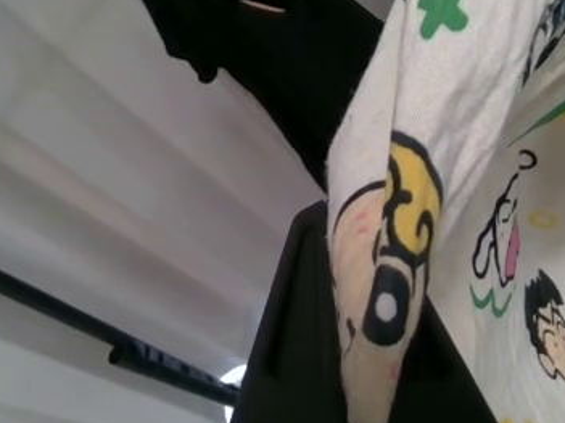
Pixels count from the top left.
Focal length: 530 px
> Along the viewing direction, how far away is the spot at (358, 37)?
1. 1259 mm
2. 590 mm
2.
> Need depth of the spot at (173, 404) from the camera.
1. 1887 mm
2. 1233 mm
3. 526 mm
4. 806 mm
2.
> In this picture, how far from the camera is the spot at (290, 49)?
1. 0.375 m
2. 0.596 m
2.
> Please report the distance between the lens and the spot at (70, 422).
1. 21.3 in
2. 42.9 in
2.
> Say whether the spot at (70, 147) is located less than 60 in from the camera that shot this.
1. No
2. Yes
2.
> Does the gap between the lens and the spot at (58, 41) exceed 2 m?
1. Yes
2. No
2.
